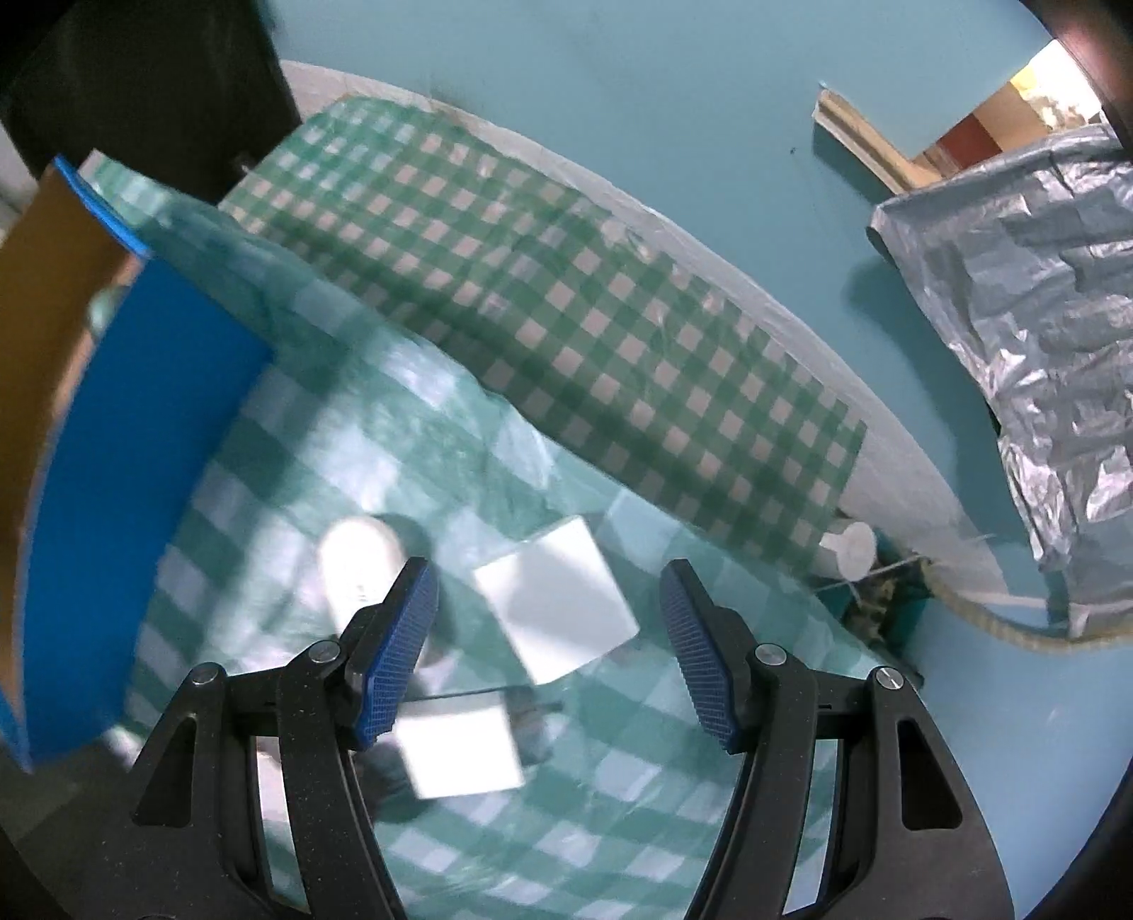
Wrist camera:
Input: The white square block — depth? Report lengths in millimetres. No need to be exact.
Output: 169 mm
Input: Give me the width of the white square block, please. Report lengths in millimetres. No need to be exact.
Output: 50 mm
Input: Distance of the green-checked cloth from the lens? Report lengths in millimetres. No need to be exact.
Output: 552 mm
